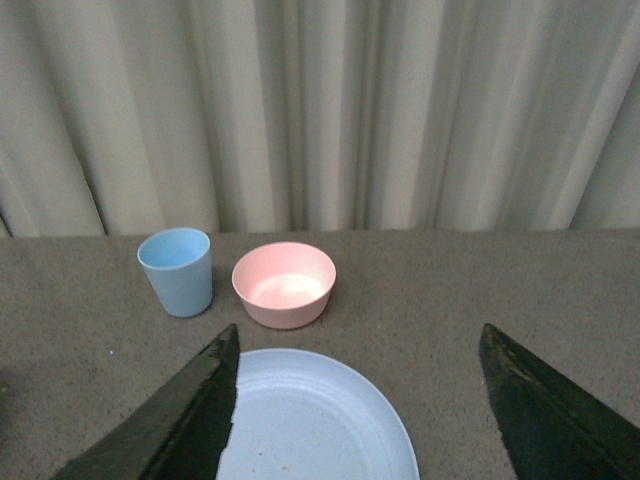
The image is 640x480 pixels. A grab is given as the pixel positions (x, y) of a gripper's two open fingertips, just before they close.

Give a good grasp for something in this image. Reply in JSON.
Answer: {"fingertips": [[142, 292], [222, 269]]}

